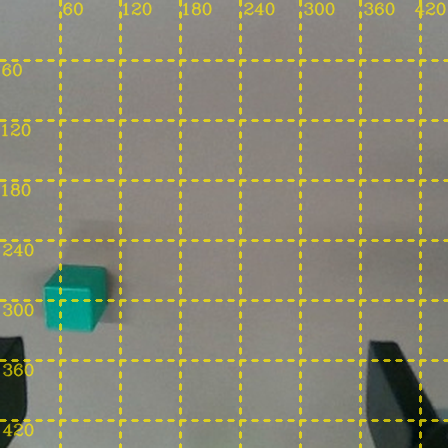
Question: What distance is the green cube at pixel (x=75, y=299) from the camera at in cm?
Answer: Its depth is about 58.1 cm.

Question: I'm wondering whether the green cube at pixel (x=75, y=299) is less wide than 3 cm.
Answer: no

